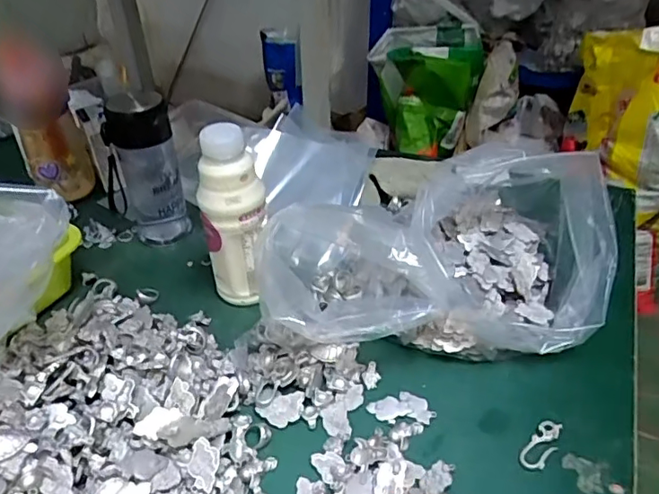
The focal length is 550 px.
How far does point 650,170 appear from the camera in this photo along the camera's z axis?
1.49 meters

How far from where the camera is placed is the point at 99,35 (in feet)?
7.29

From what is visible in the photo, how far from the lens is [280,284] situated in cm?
45.4

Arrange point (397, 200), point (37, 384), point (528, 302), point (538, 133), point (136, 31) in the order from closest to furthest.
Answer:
point (37, 384)
point (528, 302)
point (397, 200)
point (136, 31)
point (538, 133)

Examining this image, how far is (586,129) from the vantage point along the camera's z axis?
5.208 feet

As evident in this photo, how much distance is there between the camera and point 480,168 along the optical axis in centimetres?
56.2

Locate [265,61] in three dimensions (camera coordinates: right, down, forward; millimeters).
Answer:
(-260, -751, 2220)

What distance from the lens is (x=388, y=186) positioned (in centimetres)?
74.8

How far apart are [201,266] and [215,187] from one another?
170 mm

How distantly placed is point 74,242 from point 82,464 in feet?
0.88

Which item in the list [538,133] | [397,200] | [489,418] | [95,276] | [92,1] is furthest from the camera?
[92,1]

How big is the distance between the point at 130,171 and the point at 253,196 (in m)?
0.20

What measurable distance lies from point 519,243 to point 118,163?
1.516 feet

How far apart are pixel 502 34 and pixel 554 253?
147.1 cm

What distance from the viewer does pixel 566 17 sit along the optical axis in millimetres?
1563

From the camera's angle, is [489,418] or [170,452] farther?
[489,418]

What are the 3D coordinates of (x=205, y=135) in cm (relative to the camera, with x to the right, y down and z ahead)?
(-11.6, -10.4, 50.9)

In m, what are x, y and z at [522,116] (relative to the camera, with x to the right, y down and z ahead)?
(0.604, -0.408, 1.709)

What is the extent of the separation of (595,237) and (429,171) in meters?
0.28

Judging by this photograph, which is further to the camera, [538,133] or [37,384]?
[538,133]

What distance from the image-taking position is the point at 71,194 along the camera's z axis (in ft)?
2.51

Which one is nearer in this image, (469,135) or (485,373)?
(485,373)

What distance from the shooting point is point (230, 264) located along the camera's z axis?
57.2cm
